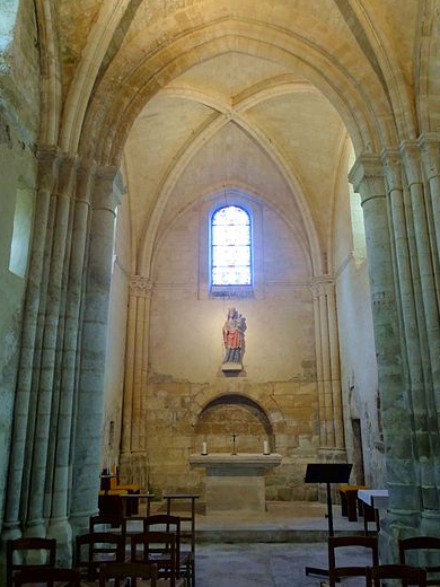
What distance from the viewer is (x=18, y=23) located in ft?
20.9

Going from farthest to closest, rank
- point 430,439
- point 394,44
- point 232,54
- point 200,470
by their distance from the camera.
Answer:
1. point 200,470
2. point 232,54
3. point 394,44
4. point 430,439

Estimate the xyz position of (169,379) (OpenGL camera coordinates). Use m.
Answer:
(-1.34, -2.30, -14.09)

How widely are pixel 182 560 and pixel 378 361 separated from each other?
11.2 ft

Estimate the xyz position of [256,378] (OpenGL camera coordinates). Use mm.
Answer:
(982, -2272, -14028)

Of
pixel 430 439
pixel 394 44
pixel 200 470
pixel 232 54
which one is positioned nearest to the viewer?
pixel 430 439

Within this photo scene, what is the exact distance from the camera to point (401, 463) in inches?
254

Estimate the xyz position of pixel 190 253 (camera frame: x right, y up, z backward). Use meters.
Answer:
(-0.85, 1.15, -14.98)

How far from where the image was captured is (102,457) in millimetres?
11380

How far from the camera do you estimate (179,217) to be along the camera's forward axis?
1515 cm

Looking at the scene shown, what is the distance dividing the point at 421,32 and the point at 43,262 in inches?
238

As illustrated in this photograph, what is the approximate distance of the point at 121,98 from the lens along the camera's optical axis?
26.2ft

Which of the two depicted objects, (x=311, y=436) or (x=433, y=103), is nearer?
(x=433, y=103)

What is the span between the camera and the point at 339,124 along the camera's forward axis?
11.9m

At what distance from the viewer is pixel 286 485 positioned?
43.5ft

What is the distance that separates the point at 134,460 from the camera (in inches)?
511

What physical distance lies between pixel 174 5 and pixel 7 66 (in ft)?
10.8

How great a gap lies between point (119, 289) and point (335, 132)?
643 centimetres

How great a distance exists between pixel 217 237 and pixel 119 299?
12.3ft

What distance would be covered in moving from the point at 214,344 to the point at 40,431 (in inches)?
327

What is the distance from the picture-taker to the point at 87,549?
6279 mm

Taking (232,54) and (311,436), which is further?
(311,436)

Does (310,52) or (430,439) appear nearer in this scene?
(430,439)
